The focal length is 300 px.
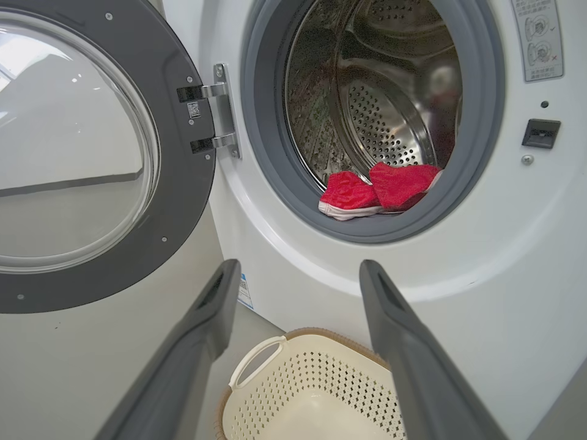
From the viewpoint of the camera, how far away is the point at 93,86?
0.35 metres

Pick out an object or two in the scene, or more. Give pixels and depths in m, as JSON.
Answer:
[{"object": "open washing machine door", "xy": [181, 201], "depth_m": 0.461}]

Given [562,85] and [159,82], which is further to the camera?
[159,82]

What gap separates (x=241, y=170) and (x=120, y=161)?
0.18 metres

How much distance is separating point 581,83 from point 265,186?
38.3cm

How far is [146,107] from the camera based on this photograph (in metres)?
0.39

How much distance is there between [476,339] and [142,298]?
2.457ft

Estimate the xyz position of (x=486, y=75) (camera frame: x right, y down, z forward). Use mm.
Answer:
(157, -118, 241)

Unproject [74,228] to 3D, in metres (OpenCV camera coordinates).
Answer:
(-0.301, 0.011, 0.401)

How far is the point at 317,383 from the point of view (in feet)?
1.66

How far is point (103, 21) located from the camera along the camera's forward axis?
33.1 cm

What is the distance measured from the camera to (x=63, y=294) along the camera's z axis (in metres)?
0.41

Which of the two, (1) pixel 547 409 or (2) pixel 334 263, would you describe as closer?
(1) pixel 547 409

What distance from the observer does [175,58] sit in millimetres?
393

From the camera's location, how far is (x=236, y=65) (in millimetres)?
419

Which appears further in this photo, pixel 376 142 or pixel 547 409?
pixel 376 142

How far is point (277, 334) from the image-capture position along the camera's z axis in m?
0.64

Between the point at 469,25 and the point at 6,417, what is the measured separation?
2.918 feet
